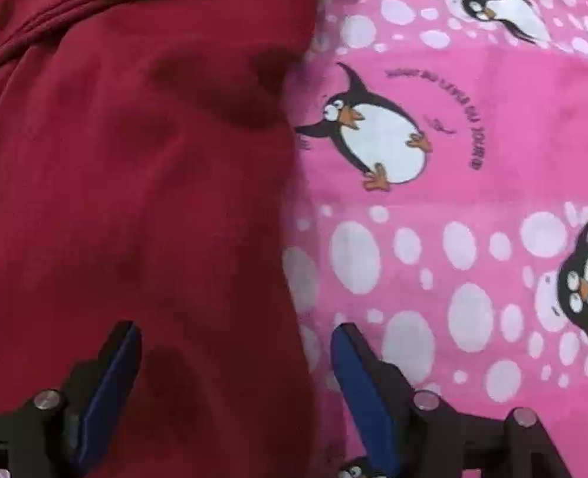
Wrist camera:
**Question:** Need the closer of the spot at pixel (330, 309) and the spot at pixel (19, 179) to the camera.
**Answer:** Comparing the spot at pixel (330, 309) and the spot at pixel (19, 179), the smaller distance from the camera belongs to the spot at pixel (330, 309).

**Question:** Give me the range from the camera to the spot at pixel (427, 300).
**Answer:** The depth of the spot at pixel (427, 300) is 0.12 m.

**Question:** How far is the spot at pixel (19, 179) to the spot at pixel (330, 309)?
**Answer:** Taking depth into account, the spot at pixel (19, 179) and the spot at pixel (330, 309) are 0.20 m apart.

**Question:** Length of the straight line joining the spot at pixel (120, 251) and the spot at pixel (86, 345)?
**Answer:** Between the spot at pixel (120, 251) and the spot at pixel (86, 345), the distance is 0.05 m.

